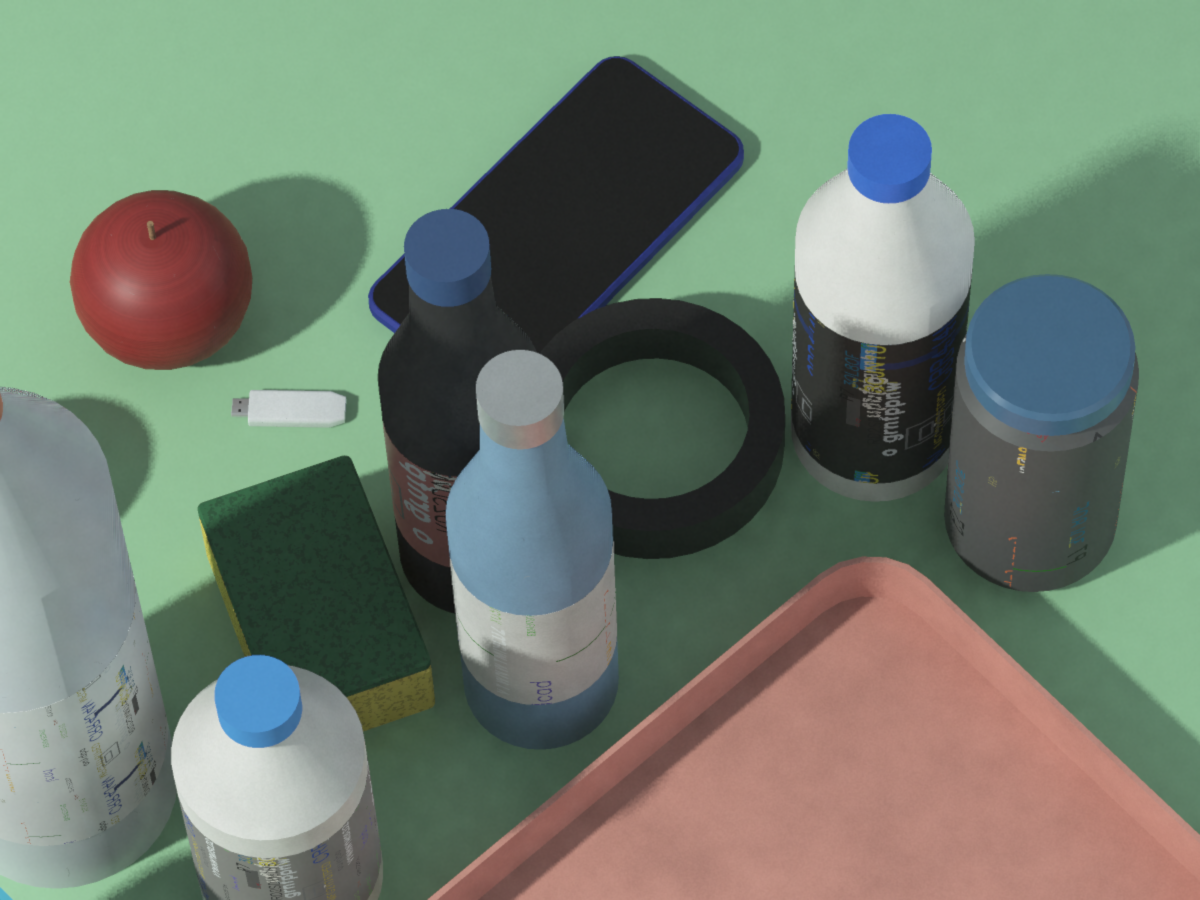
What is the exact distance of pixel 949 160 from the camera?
2.007m

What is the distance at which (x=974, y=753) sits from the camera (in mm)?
1877

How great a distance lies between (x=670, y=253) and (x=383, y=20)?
0.164m

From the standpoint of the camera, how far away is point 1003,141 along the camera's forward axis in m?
2.011

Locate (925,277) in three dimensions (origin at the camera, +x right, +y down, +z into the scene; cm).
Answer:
(11.9, -6.3, 179.9)

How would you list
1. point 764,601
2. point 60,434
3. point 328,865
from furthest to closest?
point 764,601
point 328,865
point 60,434

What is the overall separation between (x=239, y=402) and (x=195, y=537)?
0.060 meters

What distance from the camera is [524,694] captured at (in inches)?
72.56

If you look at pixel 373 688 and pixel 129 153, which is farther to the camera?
pixel 129 153

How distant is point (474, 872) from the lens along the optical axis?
1830mm

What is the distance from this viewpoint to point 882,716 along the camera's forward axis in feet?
6.186

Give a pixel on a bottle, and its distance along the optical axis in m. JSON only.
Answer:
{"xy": [879, 316], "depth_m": 1.806}

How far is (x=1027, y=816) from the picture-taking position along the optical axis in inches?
73.40

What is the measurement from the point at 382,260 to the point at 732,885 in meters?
0.309

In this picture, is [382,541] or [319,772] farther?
[382,541]

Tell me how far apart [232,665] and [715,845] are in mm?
229

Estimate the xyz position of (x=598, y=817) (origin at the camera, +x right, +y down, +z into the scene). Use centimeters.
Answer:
(-0.1, 13.9, 186.8)

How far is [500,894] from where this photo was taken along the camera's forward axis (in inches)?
72.99
